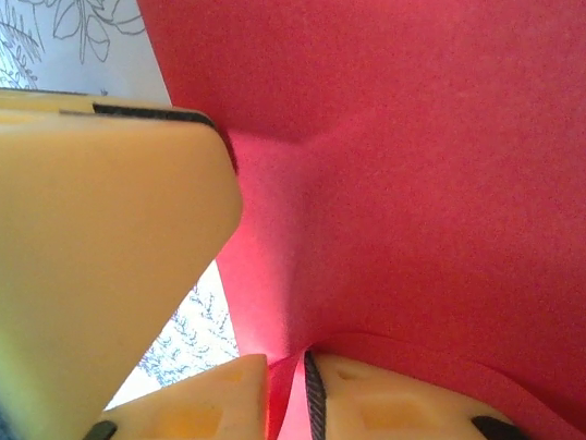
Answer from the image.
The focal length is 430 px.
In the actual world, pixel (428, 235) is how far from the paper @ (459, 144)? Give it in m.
0.014 m.
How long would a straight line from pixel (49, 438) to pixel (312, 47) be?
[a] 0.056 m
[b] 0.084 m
[a] 0.056 m
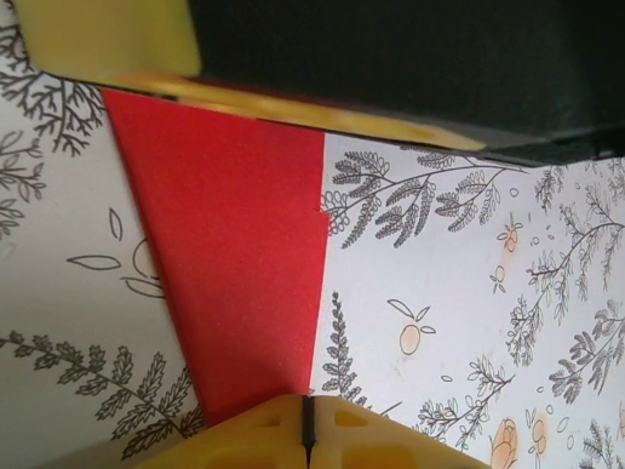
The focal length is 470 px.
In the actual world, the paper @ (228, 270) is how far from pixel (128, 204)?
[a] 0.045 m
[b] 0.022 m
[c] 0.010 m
[b] 0.022 m
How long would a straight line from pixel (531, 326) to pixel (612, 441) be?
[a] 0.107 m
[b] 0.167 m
[a] 0.107 m
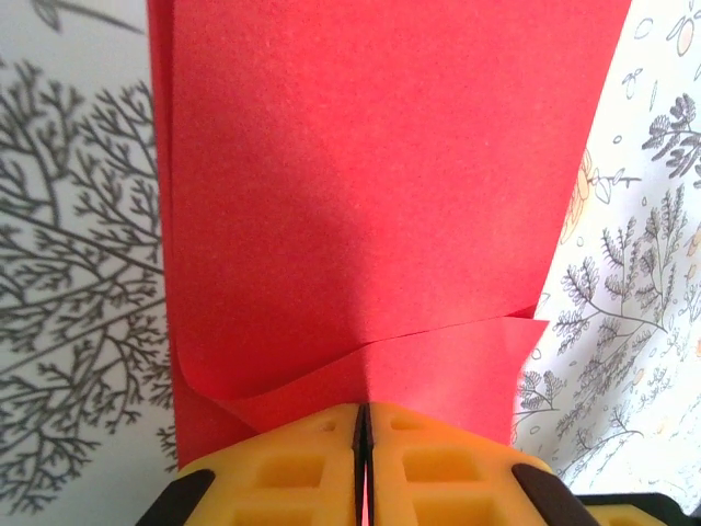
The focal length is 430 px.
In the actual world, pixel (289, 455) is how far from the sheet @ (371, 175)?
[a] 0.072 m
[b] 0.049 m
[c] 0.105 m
[b] 0.049 m
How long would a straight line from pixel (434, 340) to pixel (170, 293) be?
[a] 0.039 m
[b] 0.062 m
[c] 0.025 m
[b] 0.062 m
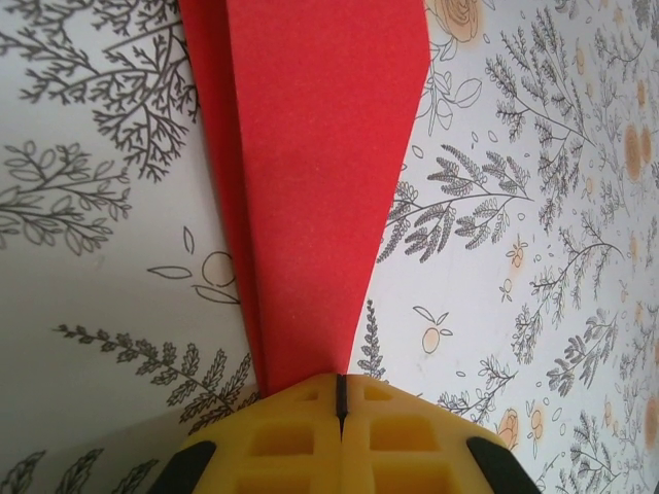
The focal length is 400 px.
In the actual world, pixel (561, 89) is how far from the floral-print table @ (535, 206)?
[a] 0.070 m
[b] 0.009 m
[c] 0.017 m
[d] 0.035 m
[a] 0.070 m
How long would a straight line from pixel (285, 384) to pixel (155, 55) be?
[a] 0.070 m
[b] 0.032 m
[a] 0.070 m
